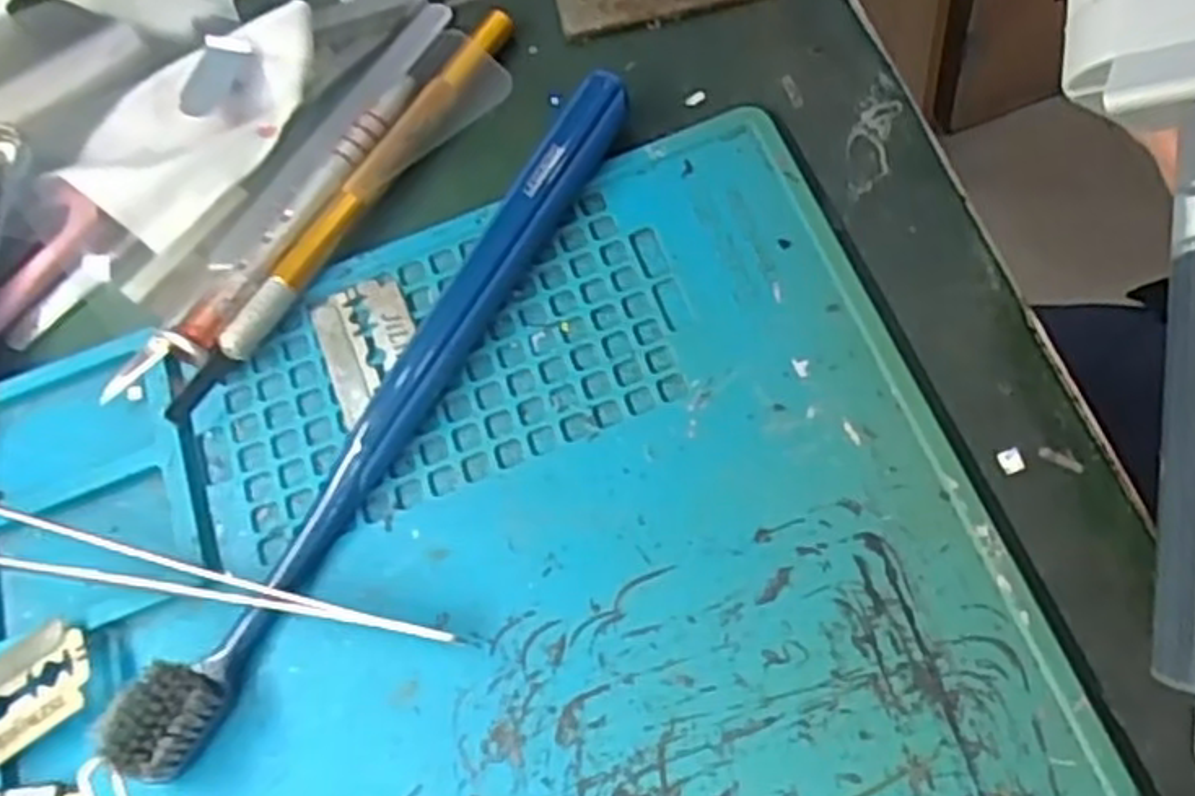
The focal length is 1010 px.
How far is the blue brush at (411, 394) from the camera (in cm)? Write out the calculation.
Edges: (626, 107), (120, 774)
Actual span across the line of sight: about 19.0 cm
Span in pixels = sqrt((626 - 120)^2 + (774 - 107)^2) = 837 px
Distance = focal length * actual span / span in pixels = 1010 * 19.0 / 837 = 22.9 cm
